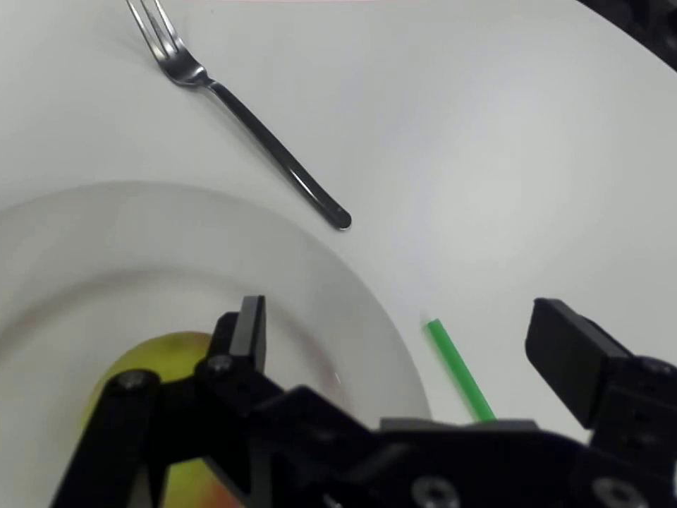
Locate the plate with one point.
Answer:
(137, 222)

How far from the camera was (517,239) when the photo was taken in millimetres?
385

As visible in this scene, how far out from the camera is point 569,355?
0.141 metres

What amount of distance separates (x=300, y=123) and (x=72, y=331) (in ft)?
0.646

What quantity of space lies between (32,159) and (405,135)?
0.253 meters

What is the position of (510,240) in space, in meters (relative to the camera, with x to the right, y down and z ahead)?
(0.131, -0.011, 0.382)

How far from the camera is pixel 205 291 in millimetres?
231

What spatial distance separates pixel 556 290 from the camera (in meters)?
0.382

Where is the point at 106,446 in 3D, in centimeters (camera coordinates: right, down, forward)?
(-4.2, 3.5, 8.3)

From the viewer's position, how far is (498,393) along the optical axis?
31.5 cm

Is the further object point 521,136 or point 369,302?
point 521,136

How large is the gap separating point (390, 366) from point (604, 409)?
18.8 cm

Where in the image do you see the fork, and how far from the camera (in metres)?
[254, 126], 0.296 metres

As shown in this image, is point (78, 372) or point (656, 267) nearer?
point (78, 372)

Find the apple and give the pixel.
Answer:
[158, 356]

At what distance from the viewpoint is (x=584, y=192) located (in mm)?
458

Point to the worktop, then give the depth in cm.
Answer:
(560, 212), 42.8 cm

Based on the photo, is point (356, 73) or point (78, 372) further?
point (356, 73)

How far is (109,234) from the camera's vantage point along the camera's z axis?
21.4 centimetres

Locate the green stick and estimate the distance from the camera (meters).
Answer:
(460, 372), 0.301 meters

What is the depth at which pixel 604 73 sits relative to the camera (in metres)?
0.587

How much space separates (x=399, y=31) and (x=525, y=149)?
15.1 centimetres
